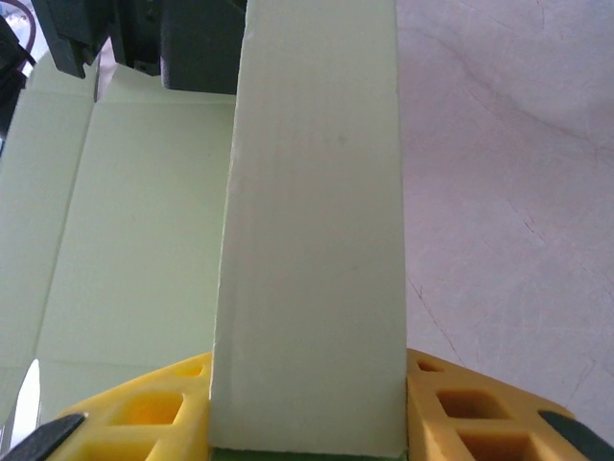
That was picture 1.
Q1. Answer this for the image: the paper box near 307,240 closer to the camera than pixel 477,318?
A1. Yes

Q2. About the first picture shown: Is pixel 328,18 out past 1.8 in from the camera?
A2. Yes

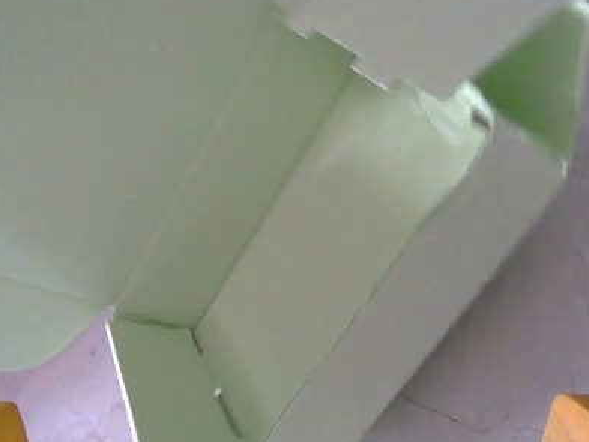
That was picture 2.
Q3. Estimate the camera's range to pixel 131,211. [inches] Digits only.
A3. 8.9

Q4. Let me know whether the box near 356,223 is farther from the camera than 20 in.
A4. No

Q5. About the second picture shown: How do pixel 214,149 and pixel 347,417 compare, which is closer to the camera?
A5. pixel 347,417

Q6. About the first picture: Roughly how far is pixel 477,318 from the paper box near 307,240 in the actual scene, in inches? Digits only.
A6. 7.1

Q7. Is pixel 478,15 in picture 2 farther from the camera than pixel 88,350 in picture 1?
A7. No

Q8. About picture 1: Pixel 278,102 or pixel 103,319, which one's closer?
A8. pixel 278,102

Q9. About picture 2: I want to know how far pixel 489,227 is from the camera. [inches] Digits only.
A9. 5.7

